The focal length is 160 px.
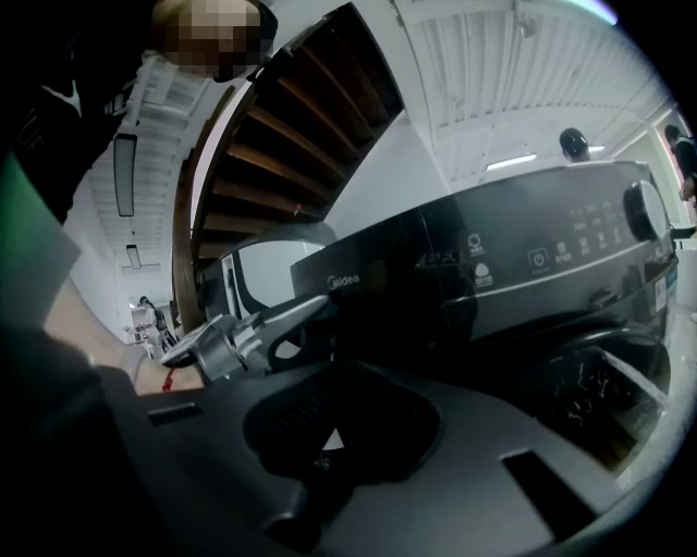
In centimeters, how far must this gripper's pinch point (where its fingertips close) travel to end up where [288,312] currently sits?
7.8

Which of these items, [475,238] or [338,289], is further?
[338,289]

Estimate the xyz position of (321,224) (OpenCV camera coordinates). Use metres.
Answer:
(-0.119, -0.226, 0.646)

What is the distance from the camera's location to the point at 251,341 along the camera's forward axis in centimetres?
12.7

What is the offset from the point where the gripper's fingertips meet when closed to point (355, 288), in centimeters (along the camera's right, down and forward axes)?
(1.2, -4.3, 7.3)

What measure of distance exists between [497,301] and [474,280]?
0.088ft

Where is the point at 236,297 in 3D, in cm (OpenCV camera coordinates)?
(-40.1, 6.2, 50.9)

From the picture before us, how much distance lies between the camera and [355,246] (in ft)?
0.58

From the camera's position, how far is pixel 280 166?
111.8cm

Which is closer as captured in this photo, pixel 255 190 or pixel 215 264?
pixel 215 264

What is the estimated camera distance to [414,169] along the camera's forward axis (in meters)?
1.45

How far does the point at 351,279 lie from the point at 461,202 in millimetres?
131

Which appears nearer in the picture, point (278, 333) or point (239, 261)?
point (278, 333)

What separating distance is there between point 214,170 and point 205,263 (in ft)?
2.73

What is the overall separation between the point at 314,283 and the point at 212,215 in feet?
4.51

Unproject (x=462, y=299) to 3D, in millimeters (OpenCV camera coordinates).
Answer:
(96, 17, 126)

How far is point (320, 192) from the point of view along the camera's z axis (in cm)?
158.7

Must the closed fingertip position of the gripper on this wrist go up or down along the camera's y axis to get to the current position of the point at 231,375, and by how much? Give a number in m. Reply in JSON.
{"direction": "down", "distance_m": 0.023}

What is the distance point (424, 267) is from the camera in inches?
5.53

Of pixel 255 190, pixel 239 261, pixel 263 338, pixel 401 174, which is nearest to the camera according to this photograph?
pixel 263 338

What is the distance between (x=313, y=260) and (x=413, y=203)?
64.00 inches

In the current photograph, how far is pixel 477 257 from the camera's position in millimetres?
115

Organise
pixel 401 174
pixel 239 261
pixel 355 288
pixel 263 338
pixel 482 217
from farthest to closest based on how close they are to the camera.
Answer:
pixel 401 174 > pixel 239 261 > pixel 355 288 > pixel 263 338 > pixel 482 217

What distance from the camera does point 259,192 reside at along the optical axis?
3.848 feet

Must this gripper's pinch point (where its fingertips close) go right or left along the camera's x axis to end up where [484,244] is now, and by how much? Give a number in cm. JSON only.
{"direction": "right", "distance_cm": 11.6}

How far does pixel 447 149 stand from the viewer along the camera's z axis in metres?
2.13

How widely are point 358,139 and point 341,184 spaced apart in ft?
1.74
